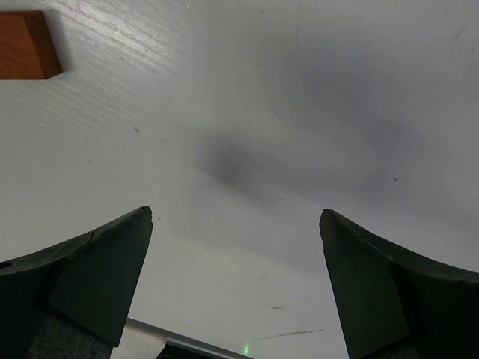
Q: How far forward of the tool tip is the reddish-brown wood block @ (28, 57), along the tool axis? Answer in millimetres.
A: 53 mm
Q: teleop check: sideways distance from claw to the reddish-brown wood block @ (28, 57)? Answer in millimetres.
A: left by 101 mm
